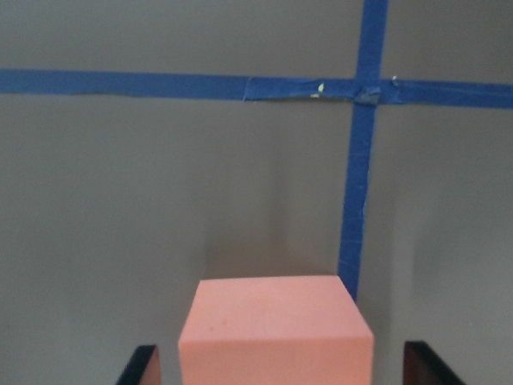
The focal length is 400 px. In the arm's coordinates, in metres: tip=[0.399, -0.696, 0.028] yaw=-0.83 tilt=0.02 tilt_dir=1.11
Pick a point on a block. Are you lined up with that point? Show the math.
Block: at (275, 341)
Going straight down, the gripper lands at: (278, 352)
Offset right in the image ≈ -0.002 m
Offset up in the image ≈ 0.021 m
Image right, in the arm's axes = (cos(yaw), sin(yaw)) = (cos(-0.83), sin(-0.83)) = (0.675, -0.738)
Image up, in the arm's axes = (-sin(yaw), cos(yaw)) = (0.738, 0.675)
Move = offset right * image right + offset up * image up = -0.002 * (0.675, -0.738) + 0.021 * (0.738, 0.675) = (0.014, 0.016) m
Target = tip + move = (0.399, -0.696) + (0.014, 0.016) = (0.413, -0.680) m
Distance to move = sqrt(0.014^2 + 0.016^2) = 0.021 m
Lined up (within 0.02 m)? 0.021 >= 0.02, so no
